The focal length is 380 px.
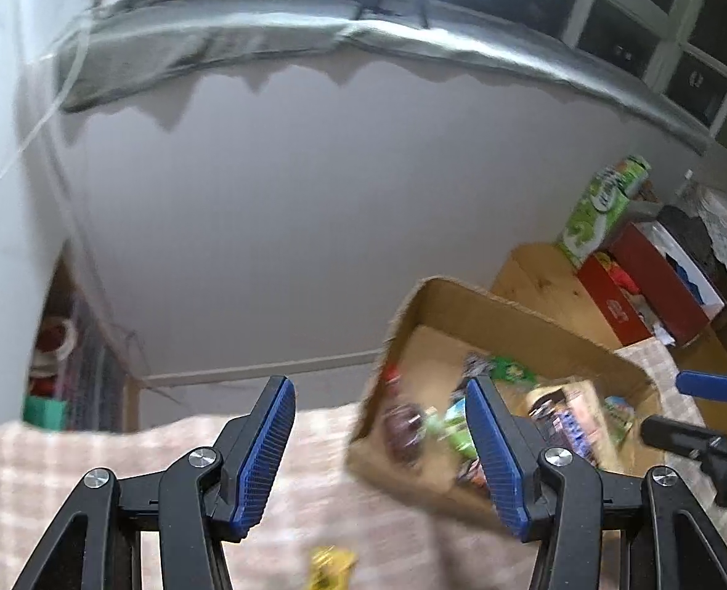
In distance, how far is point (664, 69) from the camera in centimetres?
124.0

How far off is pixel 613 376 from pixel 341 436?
10.34 inches

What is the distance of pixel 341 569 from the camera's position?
20.5 centimetres

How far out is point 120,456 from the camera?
0.23 metres

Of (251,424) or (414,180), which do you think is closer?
(251,424)

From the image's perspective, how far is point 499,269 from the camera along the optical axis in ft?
3.08

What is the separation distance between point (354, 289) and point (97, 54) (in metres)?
0.68

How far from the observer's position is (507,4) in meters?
1.03

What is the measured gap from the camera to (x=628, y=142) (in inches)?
26.80

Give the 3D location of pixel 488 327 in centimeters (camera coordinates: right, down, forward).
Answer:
(11.3, 3.0, 33.0)

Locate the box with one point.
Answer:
(577, 326)

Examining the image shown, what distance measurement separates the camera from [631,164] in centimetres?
69.4

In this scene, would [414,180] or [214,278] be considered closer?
[414,180]

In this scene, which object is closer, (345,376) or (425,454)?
(425,454)

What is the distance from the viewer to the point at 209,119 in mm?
464

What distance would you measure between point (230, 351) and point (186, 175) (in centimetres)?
50.6

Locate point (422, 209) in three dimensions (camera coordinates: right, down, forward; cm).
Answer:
(11.2, -16.3, 70.9)

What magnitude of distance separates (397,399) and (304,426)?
0.261 feet
